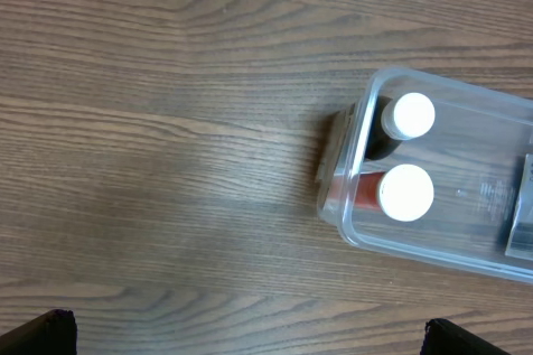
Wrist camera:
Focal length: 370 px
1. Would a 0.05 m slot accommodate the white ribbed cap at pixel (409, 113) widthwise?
yep
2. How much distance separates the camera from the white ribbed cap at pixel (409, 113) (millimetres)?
Its depth is about 239 mm.
